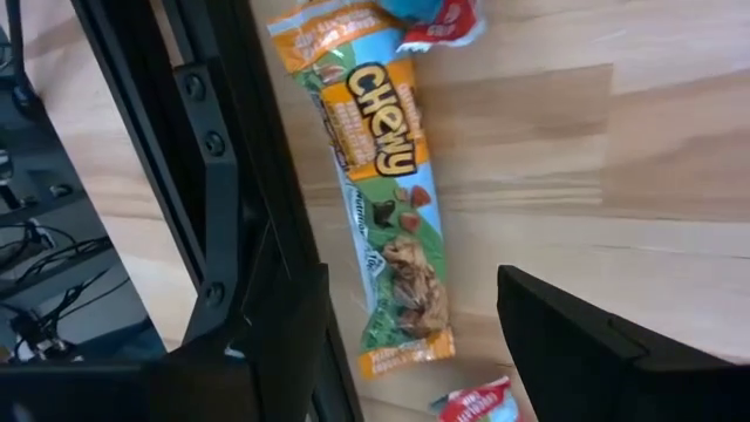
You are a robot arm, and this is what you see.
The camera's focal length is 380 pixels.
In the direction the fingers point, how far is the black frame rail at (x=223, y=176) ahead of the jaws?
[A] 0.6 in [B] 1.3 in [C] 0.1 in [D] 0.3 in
[B] 1.3 in
